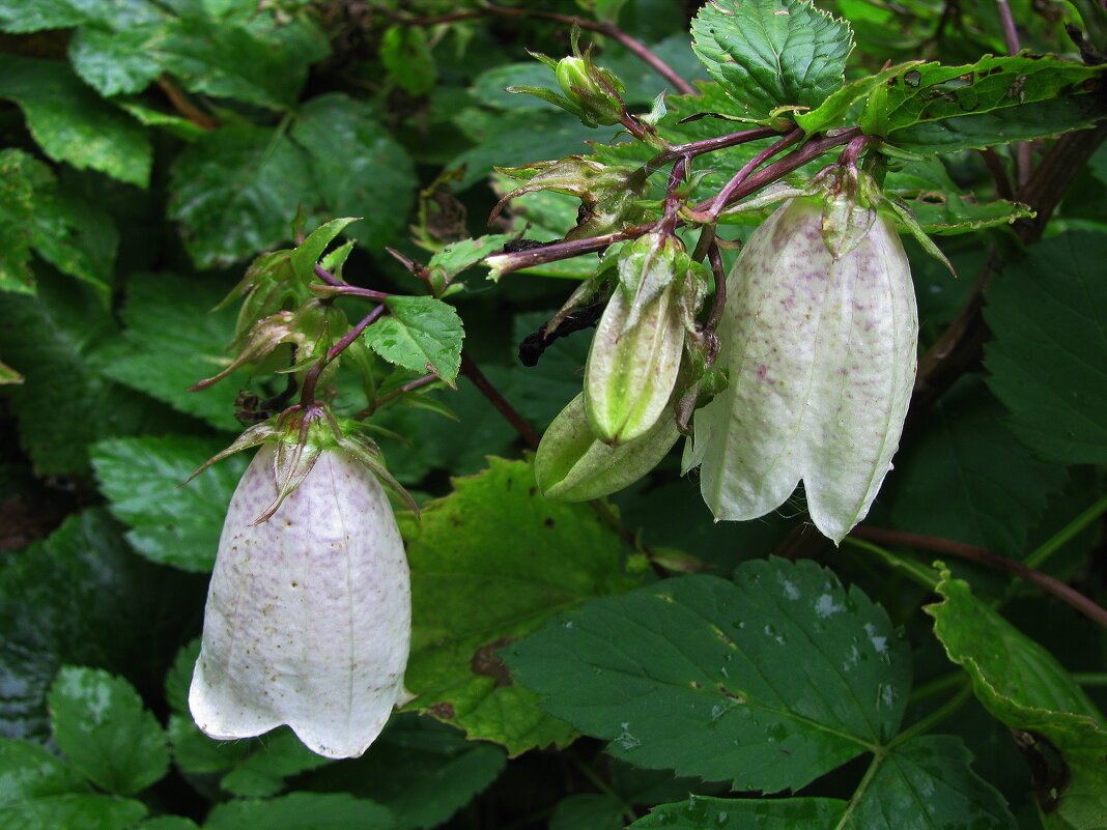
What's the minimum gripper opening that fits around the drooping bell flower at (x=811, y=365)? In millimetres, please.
28
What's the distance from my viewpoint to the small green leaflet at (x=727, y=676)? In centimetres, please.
23.7
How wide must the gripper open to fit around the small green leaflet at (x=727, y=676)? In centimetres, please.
3.8
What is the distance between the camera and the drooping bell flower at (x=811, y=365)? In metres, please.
0.191
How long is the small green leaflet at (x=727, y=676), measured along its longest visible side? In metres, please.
0.071
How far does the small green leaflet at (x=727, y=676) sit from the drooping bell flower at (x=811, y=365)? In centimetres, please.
7.0
